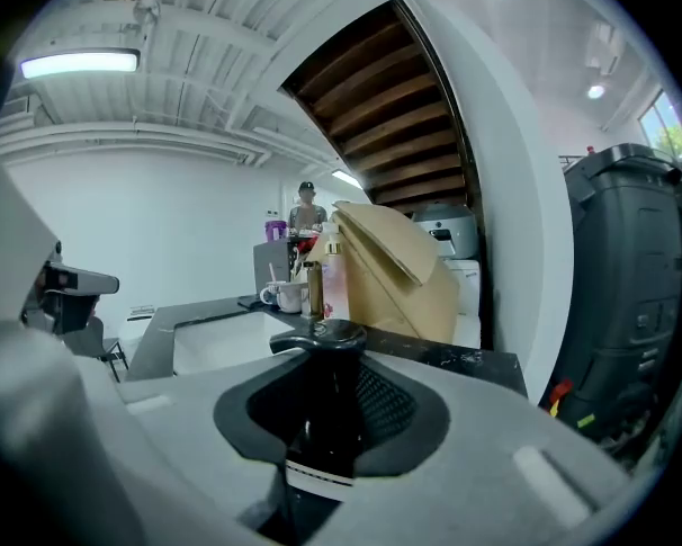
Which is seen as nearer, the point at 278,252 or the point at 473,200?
the point at 278,252

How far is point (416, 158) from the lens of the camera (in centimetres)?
152.1

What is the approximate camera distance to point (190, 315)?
1.505 ft

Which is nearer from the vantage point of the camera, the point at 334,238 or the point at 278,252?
the point at 334,238

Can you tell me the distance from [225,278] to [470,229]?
8.883 ft

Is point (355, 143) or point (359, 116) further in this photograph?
point (355, 143)

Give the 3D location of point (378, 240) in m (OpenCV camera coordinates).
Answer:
(0.075, -0.065, 0.330)

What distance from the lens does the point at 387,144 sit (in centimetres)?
150.3

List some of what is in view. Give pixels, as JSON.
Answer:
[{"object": "dark bottle", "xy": [321, 417]}]

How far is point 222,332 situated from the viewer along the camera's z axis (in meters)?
0.456

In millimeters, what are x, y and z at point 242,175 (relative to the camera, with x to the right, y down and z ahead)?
(-1428, -1423, 2064)

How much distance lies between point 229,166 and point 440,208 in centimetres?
265.7

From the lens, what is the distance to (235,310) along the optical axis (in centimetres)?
56.2

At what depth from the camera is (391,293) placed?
360 mm

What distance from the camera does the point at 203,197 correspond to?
1.745 metres

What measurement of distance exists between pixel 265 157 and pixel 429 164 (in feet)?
6.829

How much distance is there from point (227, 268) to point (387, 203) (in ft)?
7.682

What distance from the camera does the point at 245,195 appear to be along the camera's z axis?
214.4 centimetres
